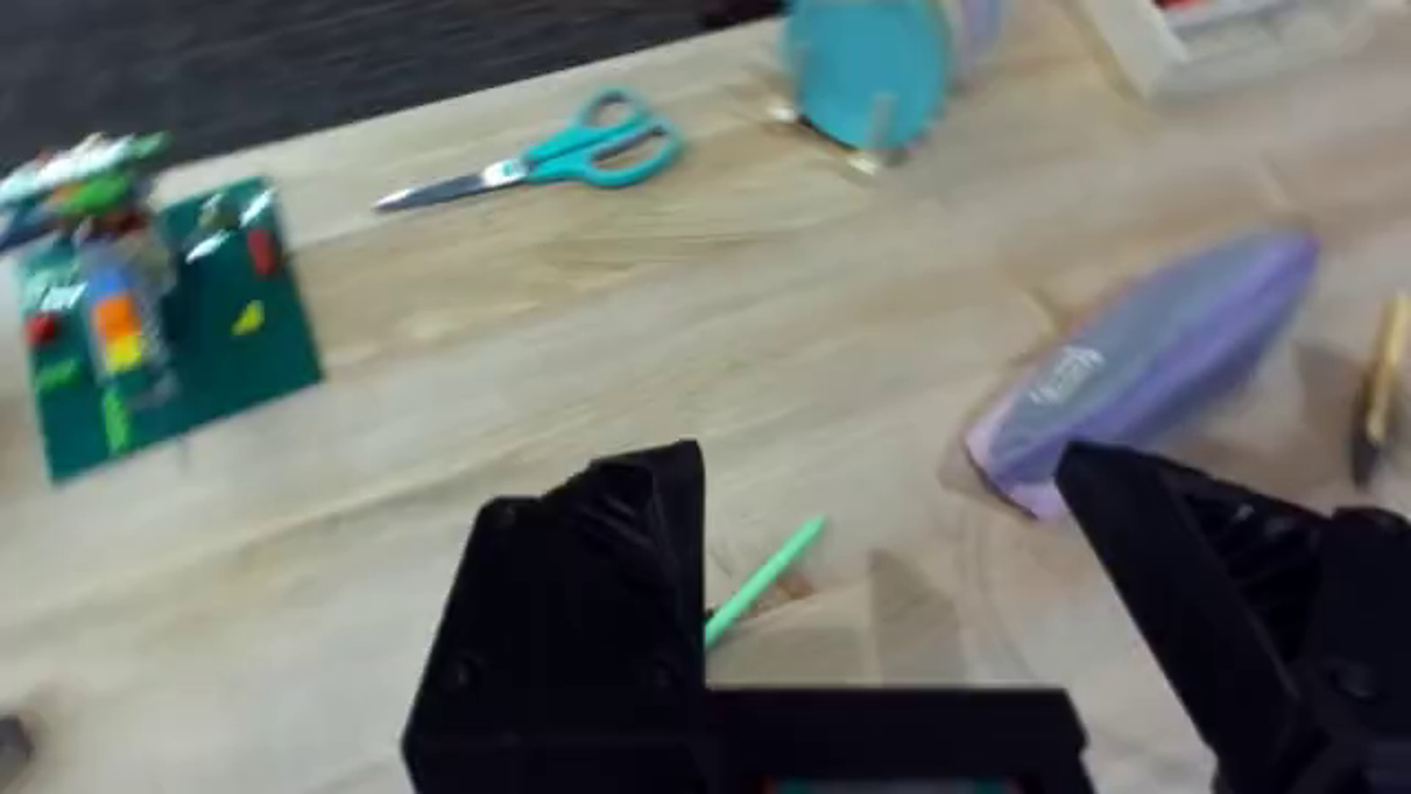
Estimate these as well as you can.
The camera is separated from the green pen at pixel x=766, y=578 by 45.1 centimeters.
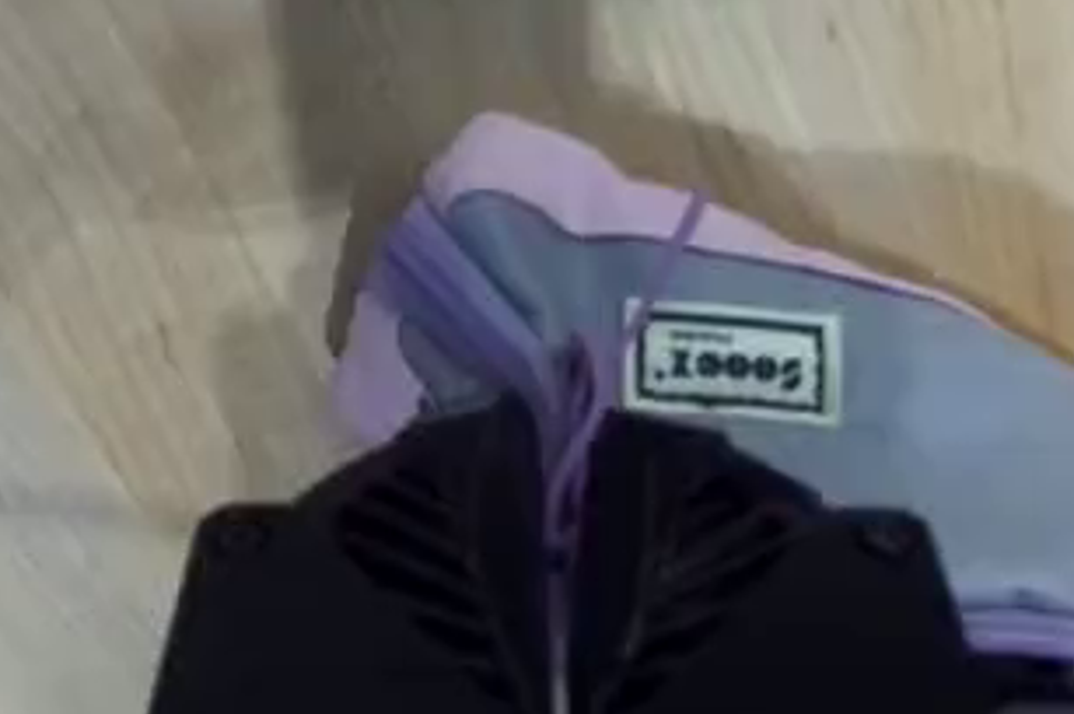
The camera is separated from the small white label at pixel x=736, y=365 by 21.1 centimeters.
